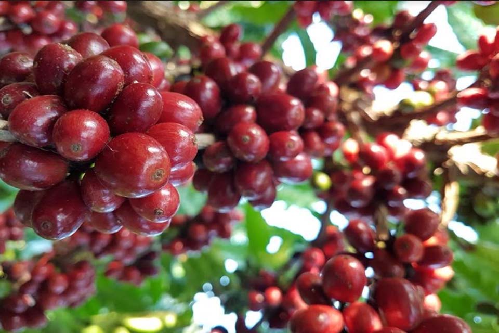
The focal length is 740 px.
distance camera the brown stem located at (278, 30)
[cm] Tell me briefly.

Around 37.3 cm.

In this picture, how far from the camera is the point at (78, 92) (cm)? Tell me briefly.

The depth is 22.7 cm.

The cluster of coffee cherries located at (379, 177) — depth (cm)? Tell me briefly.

It's 32.5 cm away.

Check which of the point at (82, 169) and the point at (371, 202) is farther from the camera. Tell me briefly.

the point at (371, 202)

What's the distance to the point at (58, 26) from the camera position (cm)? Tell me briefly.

That's 32.0 cm.

